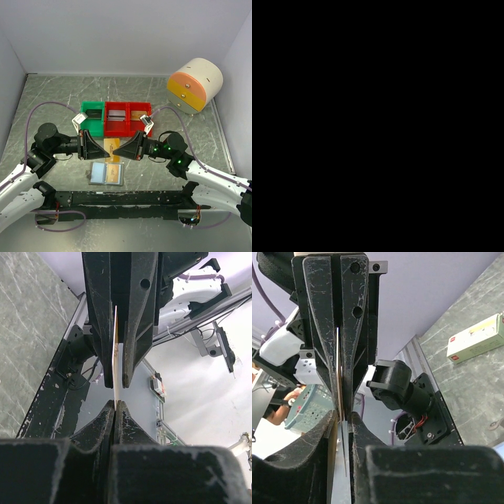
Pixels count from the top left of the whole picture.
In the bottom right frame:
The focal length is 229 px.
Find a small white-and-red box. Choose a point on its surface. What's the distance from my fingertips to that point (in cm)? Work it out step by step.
Where the fingertips would meet: pixel (346, 412), depth ≈ 14.9 cm
Small white-and-red box: pixel (478, 337), depth ≈ 43.9 cm
Ahead = object depth - fingertip depth = 43.9 - 14.9 = 29.0 cm
Right of the fingertips ≈ 24.8 cm
Down from the fingertips ≈ -11.2 cm
Distance = √(ahead² + right² + down²) = √(29.0² + 24.8² + (-11.2)²) = 39.8 cm
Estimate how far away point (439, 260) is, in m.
0.591
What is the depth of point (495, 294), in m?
0.503
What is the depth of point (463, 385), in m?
0.458
